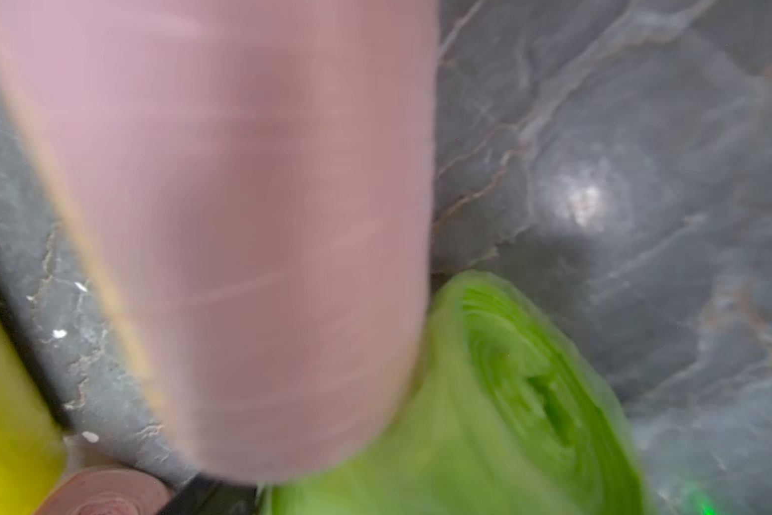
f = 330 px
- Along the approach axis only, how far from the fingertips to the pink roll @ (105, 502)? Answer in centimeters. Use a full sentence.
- Counting only the direction the gripper points, the pink roll @ (105, 502) is ahead of the jaw tips by 1.6 cm.
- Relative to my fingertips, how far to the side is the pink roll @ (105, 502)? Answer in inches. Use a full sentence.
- Measured sideways from the fingers, the position of the pink roll @ (105, 502) is 4.6 in left.
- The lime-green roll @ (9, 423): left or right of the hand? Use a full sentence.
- Aligning the TCP with the lime-green roll @ (9, 423) requires a shift to the left.
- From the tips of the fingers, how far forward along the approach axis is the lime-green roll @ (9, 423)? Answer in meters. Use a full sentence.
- The remaining forward travel before the fingers are even with the lime-green roll @ (9, 423) is 0.013 m.
